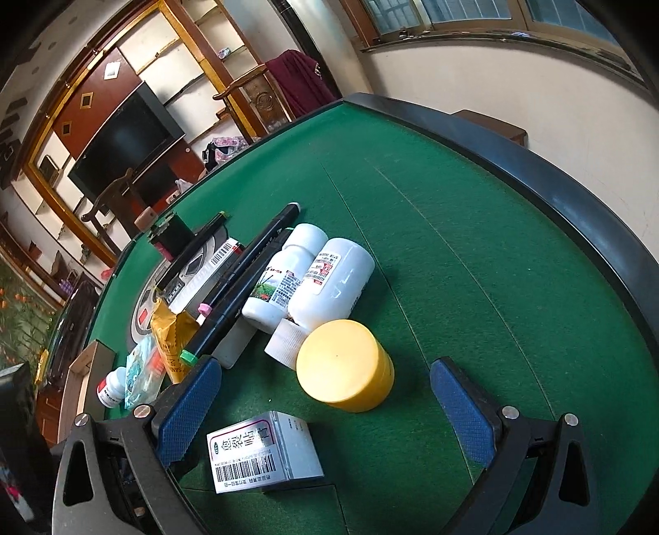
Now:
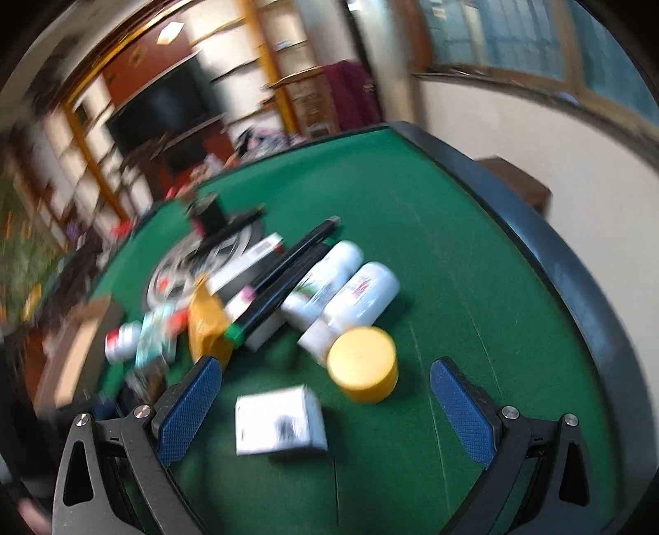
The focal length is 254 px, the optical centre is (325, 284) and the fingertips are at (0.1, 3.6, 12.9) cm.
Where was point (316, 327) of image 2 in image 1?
[280, 330]
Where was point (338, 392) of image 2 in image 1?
[320, 405]
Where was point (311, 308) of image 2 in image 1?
[275, 308]
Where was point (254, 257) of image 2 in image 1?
[213, 265]
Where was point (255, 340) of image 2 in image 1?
[228, 356]
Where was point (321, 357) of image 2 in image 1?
[290, 366]
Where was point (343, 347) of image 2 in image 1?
[312, 350]
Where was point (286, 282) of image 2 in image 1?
[244, 284]
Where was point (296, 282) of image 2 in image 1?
[255, 282]
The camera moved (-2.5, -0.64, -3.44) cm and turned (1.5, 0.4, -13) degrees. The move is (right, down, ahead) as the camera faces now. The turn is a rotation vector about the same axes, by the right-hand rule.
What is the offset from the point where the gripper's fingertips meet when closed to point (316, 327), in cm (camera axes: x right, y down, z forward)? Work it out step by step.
In image 1: (280, 330)
Lens distortion: small
Without the rotation = (280, 330) rotated by (-1.5, -0.4, 13) degrees = (268, 325)
Disparity in x = 268 − 316 = -48 px
Pixels from centre = 268 − 325 = -57 px
Depth = (focal length × move right − pixels from centre × move ahead) ÷ disparity = (254 × (-2.5) − (-57) × (-3.44)) ÷ (-48) = (-635 − 196.08) ÷ (-48) = -831.08 ÷ (-48) = 17.3 cm
Right of the camera = (x − centre x) × depth ÷ focal length = (316 − 325) × 17.3 ÷ 254 = -0.6 cm
Down from the camera = (y − centre y) × depth ÷ focal length = (327 − 284) × 17.3 ÷ 254 = 2.9 cm
Offset = (right, down, depth) − fingertips = (-0.6, 2.9, 17.3) − (0.1, 3.6, 12.9) = (-0.7, -0.7, 4.4) cm
Between the fingers? no
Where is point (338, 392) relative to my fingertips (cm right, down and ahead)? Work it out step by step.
In image 1: (320, 405)
Lens distortion: small
Without the rotation = (320, 405) rotated by (-1.5, -0.4, 13) degrees = (290, 409)
Disparity in x = 290 − 338 = -48 px
Pixels from centre = 290 − 325 = -35 px
Depth = (focal length × move right − pixels from centre × move ahead) ÷ disparity = (254 × (-2.5) − (-35) × (-3.44)) ÷ (-48) = (-635 − 120.4) ÷ (-48) = -755.4 ÷ (-48) = 15.7 cm
Right of the camera ≈ 0.9 cm
Down from the camera ≈ 7.2 cm
Offset = (right, down, depth) − fingertips = (0.9, 7.2, 15.7) − (0.1, 3.6, 12.9) = (0.8, 3.6, 2.8) cm
Between the fingers? no
